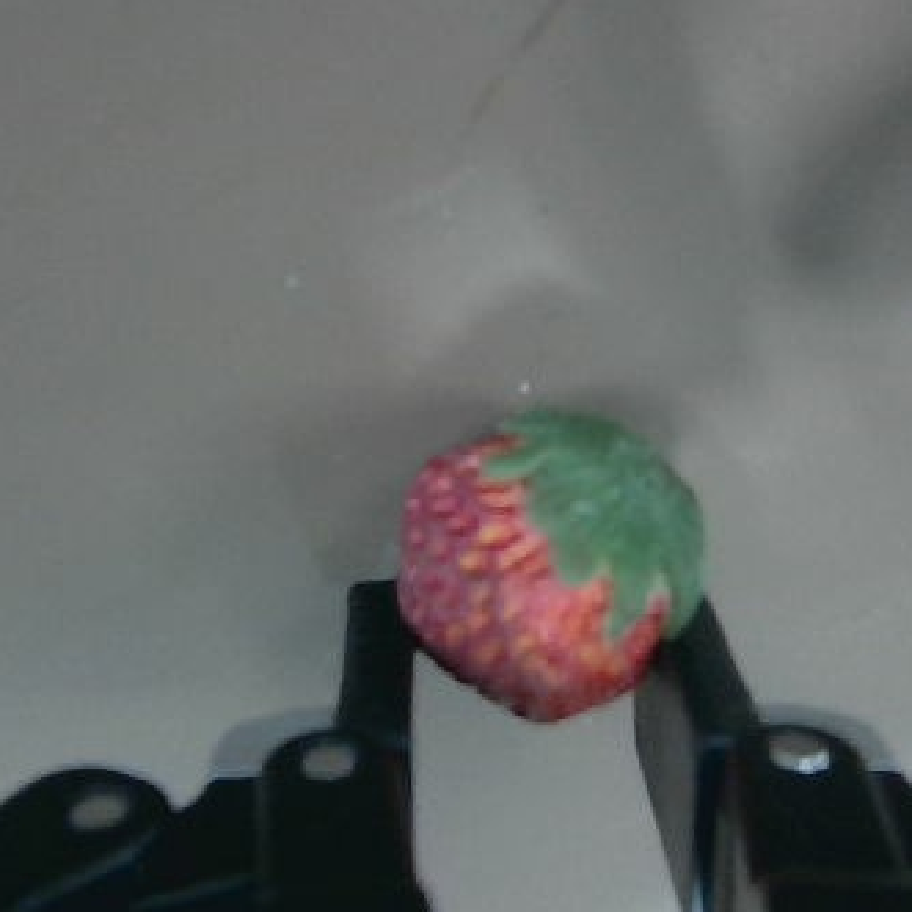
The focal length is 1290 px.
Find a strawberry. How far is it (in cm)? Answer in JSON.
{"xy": [555, 535], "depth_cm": 13.0}
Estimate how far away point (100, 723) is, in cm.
16.2
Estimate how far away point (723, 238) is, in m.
0.141
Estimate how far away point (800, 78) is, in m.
0.131
